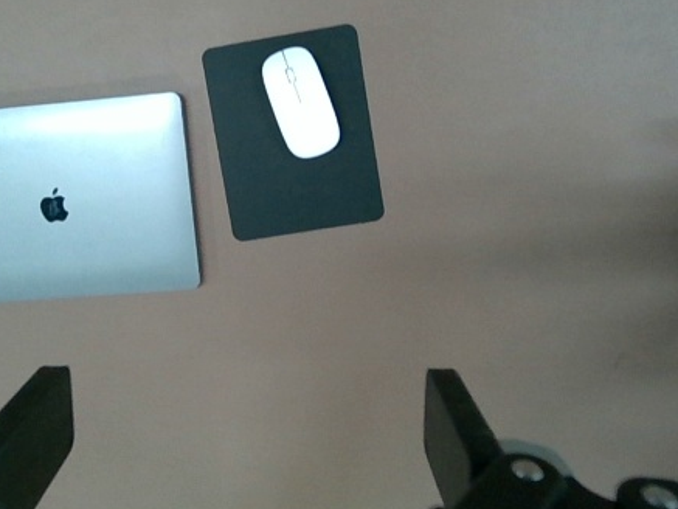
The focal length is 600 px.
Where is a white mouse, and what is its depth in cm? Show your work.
Location: (300, 100)
Edge pixels: (282, 50), (320, 155)
Span in the image = sqrt((320 - 282)^2 + (155 - 50)^2) = 112 px
Physical span: about 11.4 cm
Distance from the camera = focal length * physical span / span in the image = 600 * 11.4 / 112 = 61.1 cm
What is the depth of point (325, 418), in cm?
67.2
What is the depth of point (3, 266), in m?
0.664
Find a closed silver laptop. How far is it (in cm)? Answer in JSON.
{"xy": [58, 202], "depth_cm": 65.1}
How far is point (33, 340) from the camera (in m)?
0.677
